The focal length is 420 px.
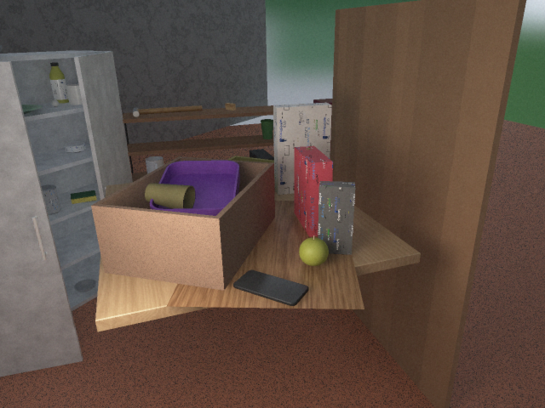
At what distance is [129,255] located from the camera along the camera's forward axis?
94.9 centimetres

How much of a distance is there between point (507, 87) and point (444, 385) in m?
0.90

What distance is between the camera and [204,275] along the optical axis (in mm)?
911

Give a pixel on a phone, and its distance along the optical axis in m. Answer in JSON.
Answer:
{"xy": [272, 287], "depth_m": 0.902}

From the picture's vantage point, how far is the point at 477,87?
1.00m

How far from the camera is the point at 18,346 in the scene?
149.9 centimetres

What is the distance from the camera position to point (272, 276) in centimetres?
94.2

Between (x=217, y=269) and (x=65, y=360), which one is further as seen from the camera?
(x=65, y=360)

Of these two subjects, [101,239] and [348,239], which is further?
[348,239]

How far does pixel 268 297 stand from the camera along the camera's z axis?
87.4 centimetres

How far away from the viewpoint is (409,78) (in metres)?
1.25

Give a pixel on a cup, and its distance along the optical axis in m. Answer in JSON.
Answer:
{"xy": [171, 195], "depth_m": 0.982}

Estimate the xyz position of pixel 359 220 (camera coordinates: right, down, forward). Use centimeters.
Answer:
(25.7, 4.9, 123.2)

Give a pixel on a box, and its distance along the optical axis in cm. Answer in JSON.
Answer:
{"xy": [298, 133], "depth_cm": 137.2}

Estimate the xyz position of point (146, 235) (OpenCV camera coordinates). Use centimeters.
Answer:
(-27.3, 6.9, 91.5)

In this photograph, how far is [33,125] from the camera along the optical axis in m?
1.84

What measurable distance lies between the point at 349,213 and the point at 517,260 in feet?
5.43

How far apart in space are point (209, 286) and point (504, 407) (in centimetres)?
109.5

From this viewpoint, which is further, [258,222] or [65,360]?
[65,360]

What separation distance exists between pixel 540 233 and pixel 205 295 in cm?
236.2
